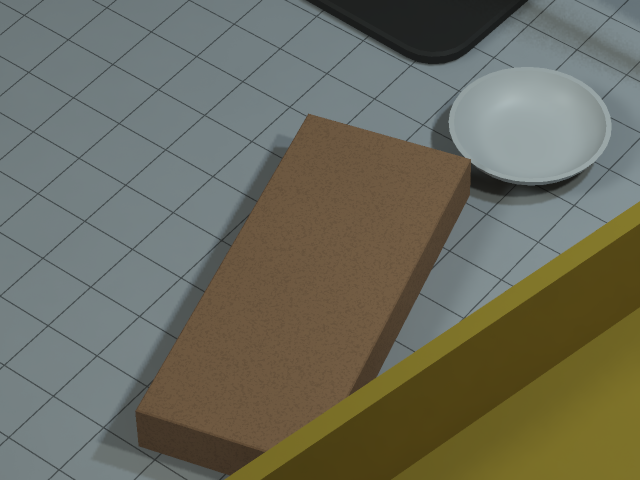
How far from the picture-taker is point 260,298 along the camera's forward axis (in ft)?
4.910

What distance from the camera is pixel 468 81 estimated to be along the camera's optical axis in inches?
65.00

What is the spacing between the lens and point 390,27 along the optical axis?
166.9 cm

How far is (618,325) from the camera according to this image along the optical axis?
1.517 metres

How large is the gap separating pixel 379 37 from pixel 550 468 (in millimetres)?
334

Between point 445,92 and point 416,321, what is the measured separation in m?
0.179

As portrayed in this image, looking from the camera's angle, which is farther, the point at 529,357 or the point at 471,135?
the point at 471,135

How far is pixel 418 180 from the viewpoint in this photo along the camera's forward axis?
1554 millimetres

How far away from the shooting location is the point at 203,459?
4.768 feet

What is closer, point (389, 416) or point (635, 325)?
point (389, 416)

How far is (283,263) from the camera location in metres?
1.513

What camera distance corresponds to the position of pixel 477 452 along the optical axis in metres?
1.460

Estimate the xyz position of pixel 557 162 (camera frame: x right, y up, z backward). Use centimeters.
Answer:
(13.6, 4.4, -159.9)

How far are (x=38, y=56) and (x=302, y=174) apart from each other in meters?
0.207

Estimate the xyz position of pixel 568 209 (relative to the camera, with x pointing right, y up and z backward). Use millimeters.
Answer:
(140, 17, -1580)

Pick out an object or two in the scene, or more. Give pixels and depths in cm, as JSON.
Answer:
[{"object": "bowl", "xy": [530, 125], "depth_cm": 162.0}]

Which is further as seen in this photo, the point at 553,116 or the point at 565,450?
the point at 553,116

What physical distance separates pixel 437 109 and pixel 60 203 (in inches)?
8.97
